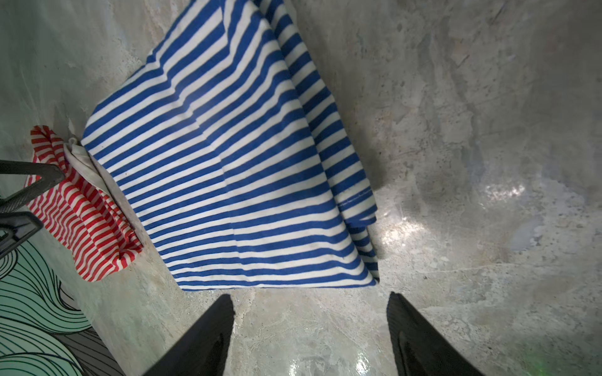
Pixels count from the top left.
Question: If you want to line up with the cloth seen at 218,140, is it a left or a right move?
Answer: Left

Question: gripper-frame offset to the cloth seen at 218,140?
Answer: Left 5.8 cm, then up 4.9 cm, then forward 7.7 cm

